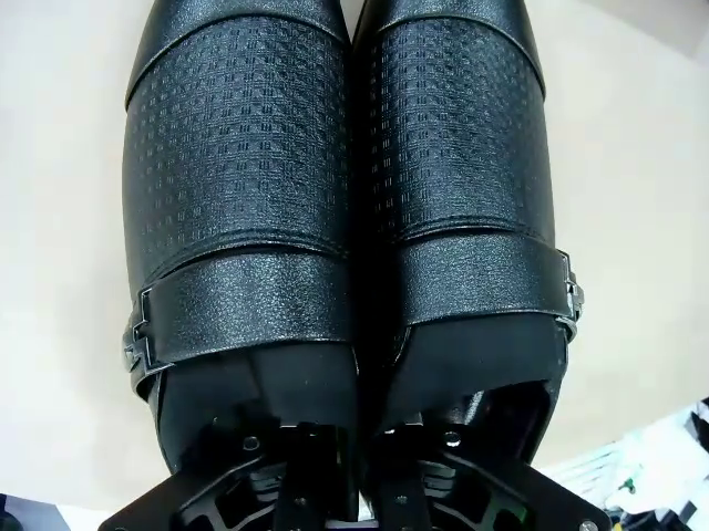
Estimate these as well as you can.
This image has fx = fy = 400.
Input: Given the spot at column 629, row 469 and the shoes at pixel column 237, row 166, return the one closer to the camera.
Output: shoes at pixel column 237, row 166
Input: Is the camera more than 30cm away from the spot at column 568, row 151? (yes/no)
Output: No
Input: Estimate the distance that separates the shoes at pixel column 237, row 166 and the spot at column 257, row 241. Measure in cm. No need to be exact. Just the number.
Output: 2
